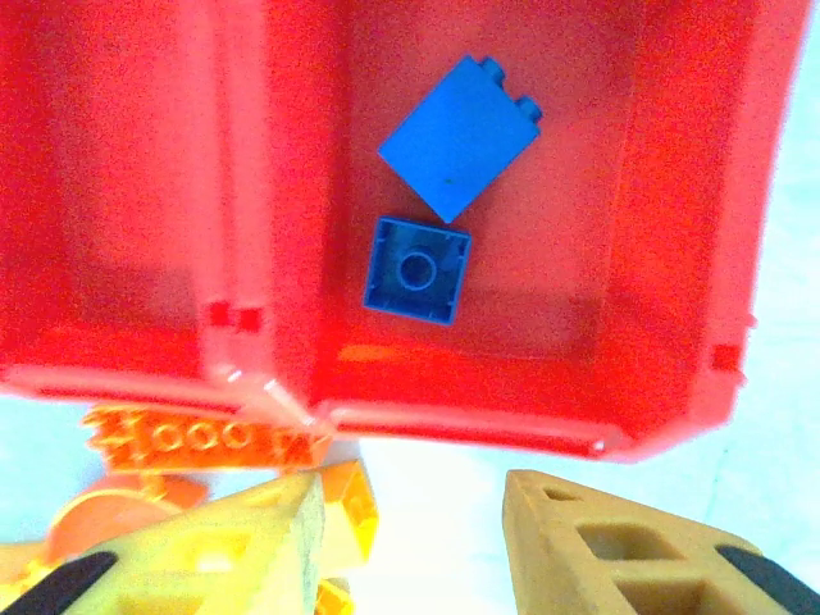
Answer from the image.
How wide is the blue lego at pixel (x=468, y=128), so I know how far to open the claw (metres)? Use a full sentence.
To fit around the blue lego at pixel (x=468, y=128), the fingers should spread 0.038 m.
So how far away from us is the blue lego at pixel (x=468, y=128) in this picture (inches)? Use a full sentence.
The depth of the blue lego at pixel (x=468, y=128) is 5.8 in.
